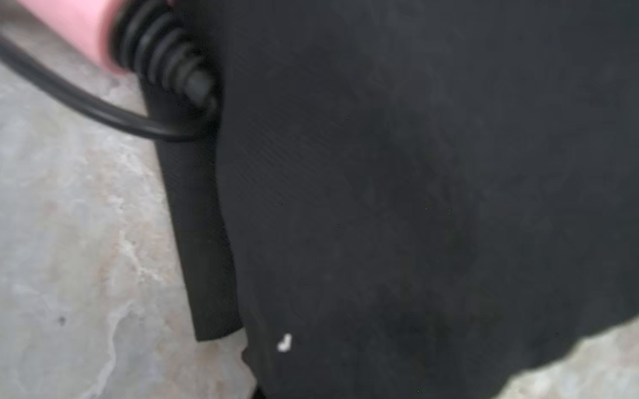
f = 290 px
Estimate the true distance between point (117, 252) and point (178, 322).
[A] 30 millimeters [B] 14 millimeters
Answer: [A] 30 millimeters
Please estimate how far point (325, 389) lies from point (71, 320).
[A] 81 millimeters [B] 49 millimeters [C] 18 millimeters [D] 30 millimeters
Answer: [A] 81 millimeters
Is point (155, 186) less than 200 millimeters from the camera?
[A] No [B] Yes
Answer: [B] Yes
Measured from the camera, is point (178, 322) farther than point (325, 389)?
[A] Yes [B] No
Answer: [A] Yes
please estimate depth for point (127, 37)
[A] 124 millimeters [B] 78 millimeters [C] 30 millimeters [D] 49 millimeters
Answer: [B] 78 millimeters
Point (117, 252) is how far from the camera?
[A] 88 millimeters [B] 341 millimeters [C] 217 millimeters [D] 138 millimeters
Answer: [A] 88 millimeters
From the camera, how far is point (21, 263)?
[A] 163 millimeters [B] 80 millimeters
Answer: [B] 80 millimeters
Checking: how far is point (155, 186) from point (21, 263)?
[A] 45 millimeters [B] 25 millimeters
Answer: [A] 45 millimeters
